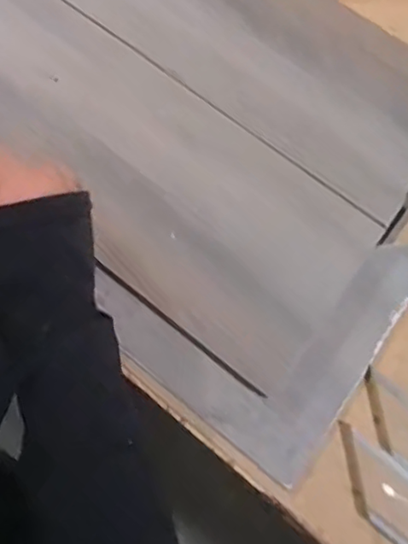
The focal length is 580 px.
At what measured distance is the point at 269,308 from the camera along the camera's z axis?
0.469 meters

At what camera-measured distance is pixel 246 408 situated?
47.7 centimetres

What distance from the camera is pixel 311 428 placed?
0.484 meters

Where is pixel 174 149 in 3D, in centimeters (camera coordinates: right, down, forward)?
(-2.5, -10.4, 47.4)

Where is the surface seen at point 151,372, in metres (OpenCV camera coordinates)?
(-0.044, 0.075, 0.477)

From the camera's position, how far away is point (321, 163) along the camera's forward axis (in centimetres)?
49.1

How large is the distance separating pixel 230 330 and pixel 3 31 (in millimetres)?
319

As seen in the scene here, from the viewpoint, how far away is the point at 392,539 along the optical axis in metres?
0.484

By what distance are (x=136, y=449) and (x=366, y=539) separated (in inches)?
7.78

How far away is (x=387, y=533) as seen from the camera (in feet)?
1.585

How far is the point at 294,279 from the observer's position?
18.65 inches

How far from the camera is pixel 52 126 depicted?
462mm

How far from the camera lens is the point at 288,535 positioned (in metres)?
1.570

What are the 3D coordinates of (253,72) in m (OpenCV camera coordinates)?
(0.044, -0.179, 0.498)

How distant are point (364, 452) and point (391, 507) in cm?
3.8

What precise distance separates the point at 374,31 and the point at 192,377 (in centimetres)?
34.1

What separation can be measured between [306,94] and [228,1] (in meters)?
0.113

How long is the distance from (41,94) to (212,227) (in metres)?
0.183
